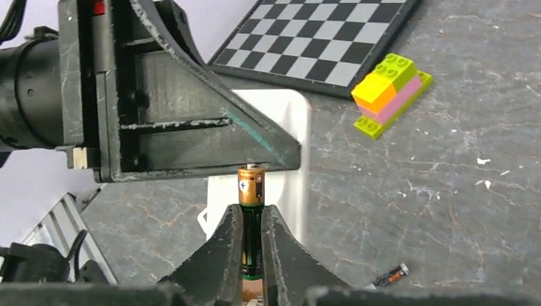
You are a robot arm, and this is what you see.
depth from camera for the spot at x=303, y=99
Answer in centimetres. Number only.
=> 19.1
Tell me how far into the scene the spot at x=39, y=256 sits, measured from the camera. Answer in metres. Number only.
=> 0.419
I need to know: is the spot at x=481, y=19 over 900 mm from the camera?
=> No.
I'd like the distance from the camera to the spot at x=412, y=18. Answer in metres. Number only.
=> 0.537
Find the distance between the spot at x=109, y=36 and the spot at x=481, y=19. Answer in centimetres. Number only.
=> 44.7
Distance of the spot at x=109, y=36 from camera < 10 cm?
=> No.
